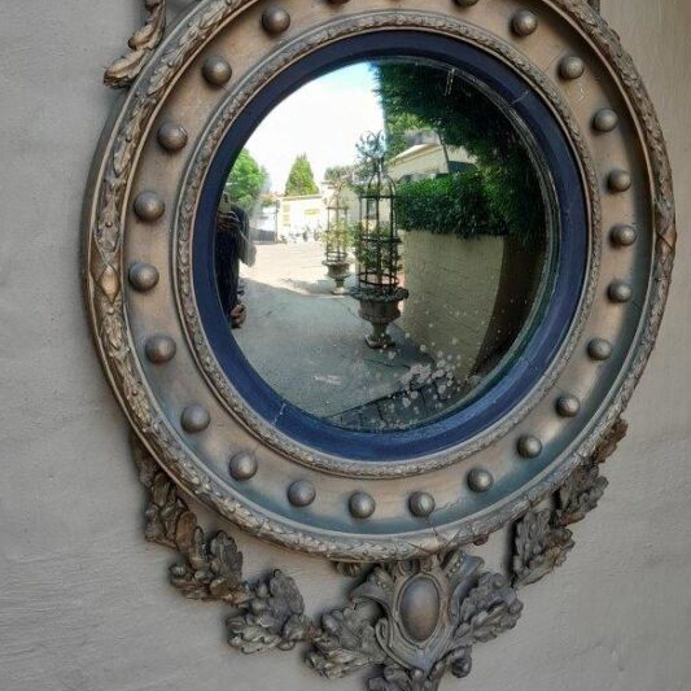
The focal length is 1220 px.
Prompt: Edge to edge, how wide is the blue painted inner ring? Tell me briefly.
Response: The real-world width of the blue painted inner ring is close to 0.46 metres.

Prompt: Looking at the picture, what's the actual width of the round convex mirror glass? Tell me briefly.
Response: For the round convex mirror glass, the width is 0.40 metres.

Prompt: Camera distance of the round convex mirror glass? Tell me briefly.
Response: The camera is separated from the round convex mirror glass by 1.29 metres.

